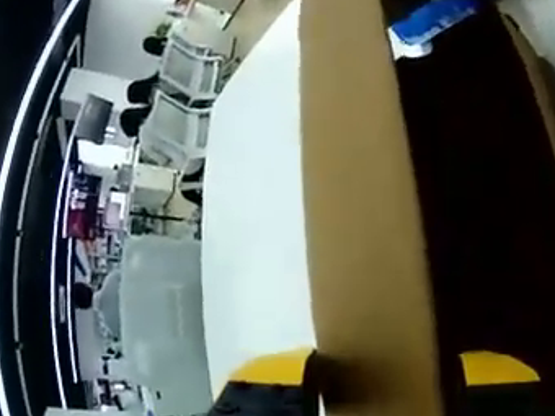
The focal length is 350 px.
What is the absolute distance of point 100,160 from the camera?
4.167m

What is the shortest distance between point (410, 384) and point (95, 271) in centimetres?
490.3

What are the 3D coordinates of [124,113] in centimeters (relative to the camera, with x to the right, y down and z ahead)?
(-126.8, -72.0, 250.9)

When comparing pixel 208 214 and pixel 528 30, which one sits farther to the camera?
pixel 208 214

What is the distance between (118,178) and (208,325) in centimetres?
383.0

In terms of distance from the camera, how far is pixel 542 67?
0.219m

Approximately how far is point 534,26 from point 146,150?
8.384 ft

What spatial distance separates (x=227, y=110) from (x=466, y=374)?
3.185ft

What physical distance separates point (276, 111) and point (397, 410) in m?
0.630

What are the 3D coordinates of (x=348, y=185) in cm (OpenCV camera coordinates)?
(2.5, -0.8, 11.8)

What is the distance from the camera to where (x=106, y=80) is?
15.040 feet

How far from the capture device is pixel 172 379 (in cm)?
93.5

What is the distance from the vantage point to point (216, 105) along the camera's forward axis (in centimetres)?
109.4

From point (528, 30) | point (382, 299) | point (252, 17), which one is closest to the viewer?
point (382, 299)

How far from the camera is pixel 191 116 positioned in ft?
8.208

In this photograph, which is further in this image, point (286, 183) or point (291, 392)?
point (286, 183)

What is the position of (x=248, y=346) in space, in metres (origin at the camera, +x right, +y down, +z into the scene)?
(-0.071, 0.279, 0.667)

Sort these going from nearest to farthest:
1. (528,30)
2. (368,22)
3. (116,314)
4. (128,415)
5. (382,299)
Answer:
(382,299) → (368,22) → (528,30) → (116,314) → (128,415)

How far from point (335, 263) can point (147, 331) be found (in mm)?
1022

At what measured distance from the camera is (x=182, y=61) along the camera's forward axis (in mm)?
2659

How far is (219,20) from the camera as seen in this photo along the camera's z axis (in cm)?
378.7

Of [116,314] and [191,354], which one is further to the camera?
[116,314]

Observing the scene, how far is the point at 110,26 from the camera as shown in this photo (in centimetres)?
405.4
